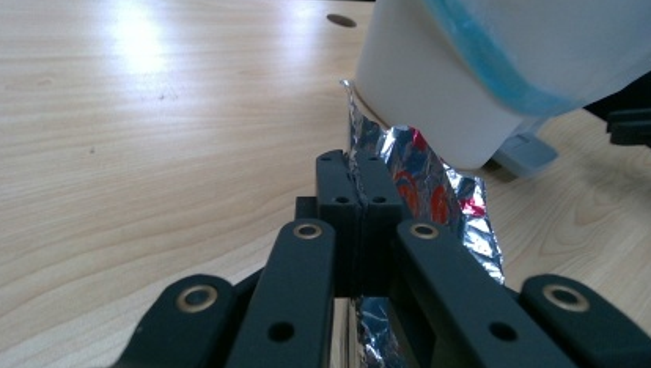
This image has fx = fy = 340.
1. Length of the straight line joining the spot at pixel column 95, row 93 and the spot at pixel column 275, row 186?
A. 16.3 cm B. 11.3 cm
A. 16.3 cm
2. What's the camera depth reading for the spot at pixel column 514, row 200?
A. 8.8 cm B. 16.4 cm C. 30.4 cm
C. 30.4 cm
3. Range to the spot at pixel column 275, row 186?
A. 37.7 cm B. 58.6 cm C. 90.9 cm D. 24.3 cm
D. 24.3 cm
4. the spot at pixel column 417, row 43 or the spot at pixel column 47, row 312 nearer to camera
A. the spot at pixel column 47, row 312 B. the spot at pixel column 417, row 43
A. the spot at pixel column 47, row 312
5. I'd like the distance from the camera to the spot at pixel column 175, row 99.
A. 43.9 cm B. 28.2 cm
B. 28.2 cm
